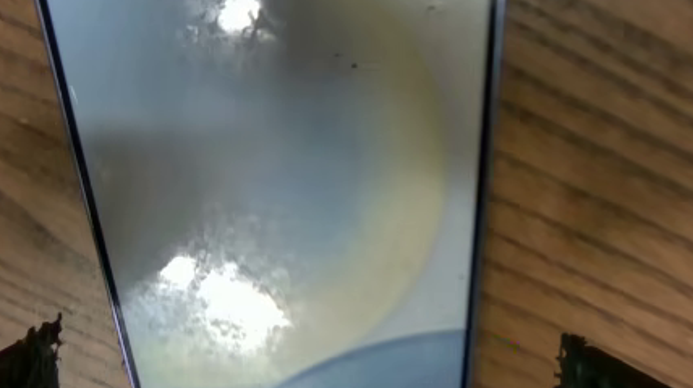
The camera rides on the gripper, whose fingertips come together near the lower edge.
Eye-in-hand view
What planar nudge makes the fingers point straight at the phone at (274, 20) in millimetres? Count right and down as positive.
[-6, -58]
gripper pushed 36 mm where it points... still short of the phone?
No.
